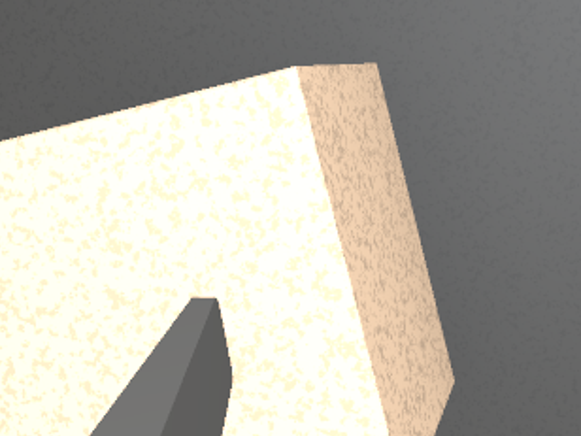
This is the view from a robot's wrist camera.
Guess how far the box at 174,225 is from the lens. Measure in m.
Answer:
approx. 0.252 m
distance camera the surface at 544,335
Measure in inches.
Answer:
approx. 13.0 in
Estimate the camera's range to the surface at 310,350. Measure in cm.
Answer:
approx. 24.7 cm
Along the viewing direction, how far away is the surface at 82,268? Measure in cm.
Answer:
approx. 26.0 cm
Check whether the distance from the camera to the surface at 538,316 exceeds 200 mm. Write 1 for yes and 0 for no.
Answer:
1
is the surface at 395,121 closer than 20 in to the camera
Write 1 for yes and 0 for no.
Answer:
1
